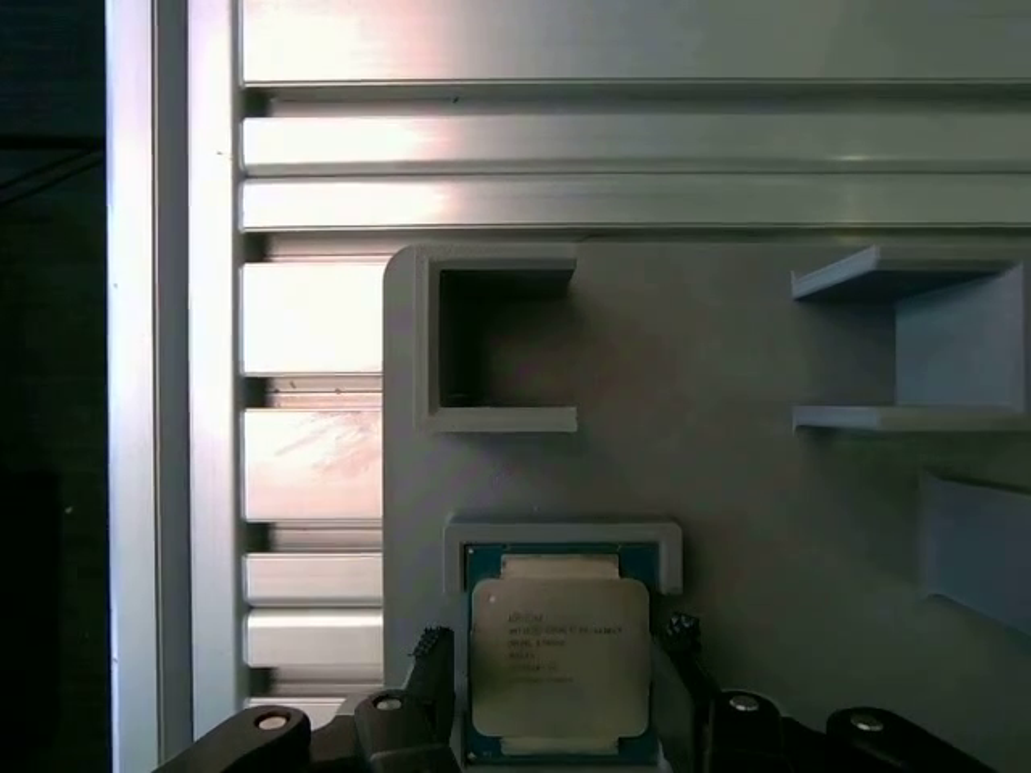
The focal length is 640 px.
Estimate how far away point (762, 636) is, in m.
0.168
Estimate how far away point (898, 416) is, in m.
0.128
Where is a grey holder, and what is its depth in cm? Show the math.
Position in the image: (960, 306)
Edges: (911, 252), (911, 430)
Apparent span = 430 - 252 = 178 px
Physical span ~ 3.6 cm
Depth = focal length * physical span / apparent span = 640 * 3.6 / 178 = 12.9 cm
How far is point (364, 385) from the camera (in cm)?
17.6
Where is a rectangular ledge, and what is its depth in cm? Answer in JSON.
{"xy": [867, 277], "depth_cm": 13.8}
